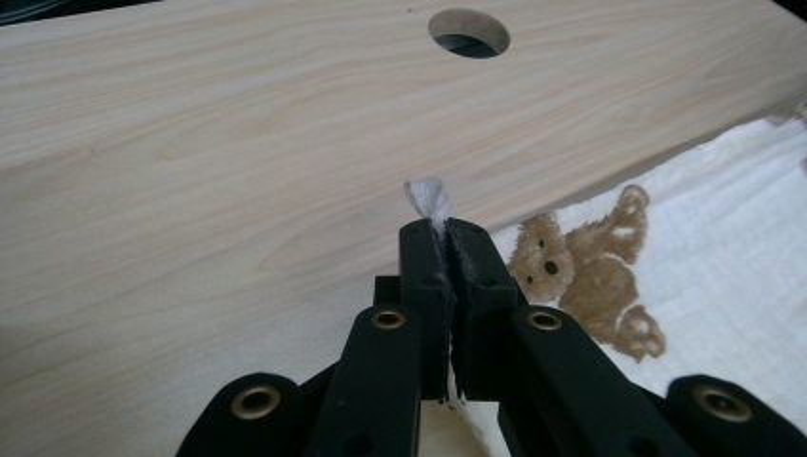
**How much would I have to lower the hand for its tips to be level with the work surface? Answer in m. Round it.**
approximately 0.05 meters

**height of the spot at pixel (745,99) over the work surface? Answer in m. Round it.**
approximately 0.00 meters

